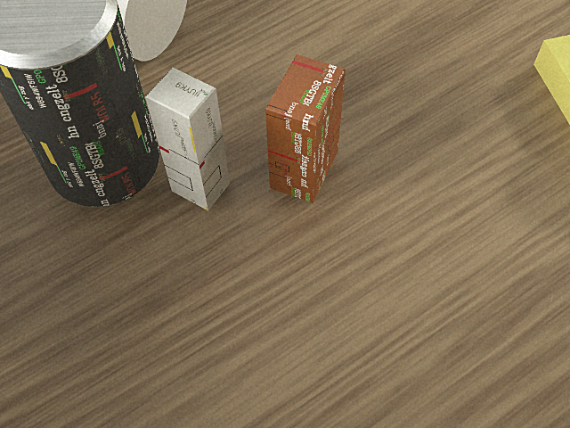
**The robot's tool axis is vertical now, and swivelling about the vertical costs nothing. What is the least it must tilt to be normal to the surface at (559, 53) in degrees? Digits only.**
1

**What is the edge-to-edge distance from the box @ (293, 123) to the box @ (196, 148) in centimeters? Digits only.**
2.4

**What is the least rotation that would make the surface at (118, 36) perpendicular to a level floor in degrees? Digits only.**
0

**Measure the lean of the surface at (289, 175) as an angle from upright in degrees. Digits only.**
0

